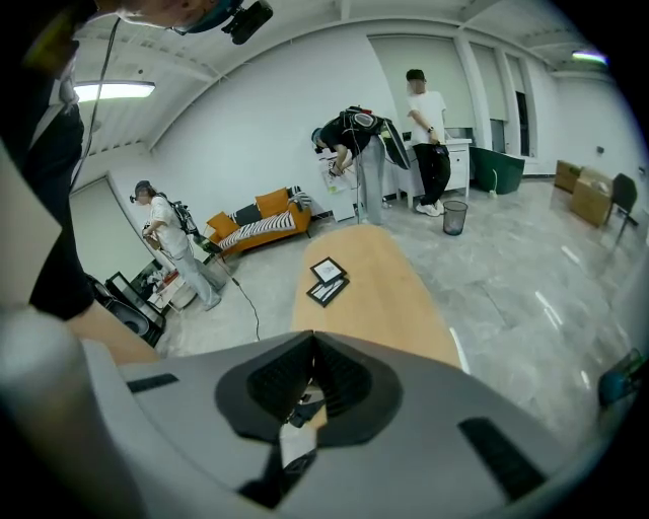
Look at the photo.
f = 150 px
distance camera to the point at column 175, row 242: 3.9 ft
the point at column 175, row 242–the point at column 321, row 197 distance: 6.3 ft
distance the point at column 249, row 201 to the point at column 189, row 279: 4.8 ft
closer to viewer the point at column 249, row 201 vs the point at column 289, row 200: the point at column 289, row 200
